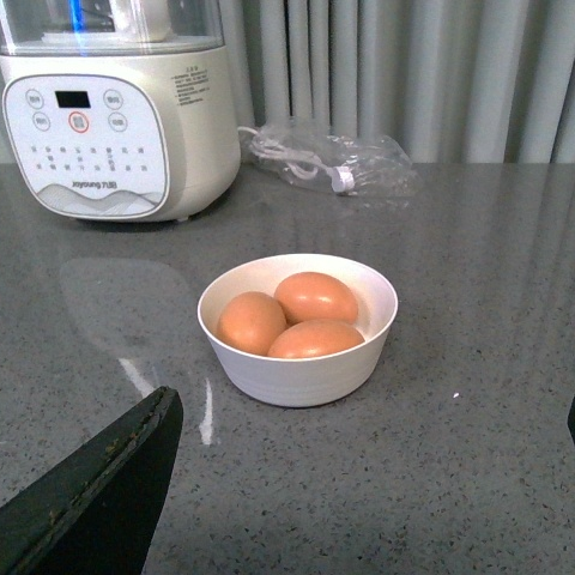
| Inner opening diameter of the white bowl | 11.2 centimetres |
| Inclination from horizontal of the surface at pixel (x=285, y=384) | 73° |
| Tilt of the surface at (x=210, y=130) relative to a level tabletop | 88° |
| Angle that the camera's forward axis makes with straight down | 60° |
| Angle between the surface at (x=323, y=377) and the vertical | 15° |
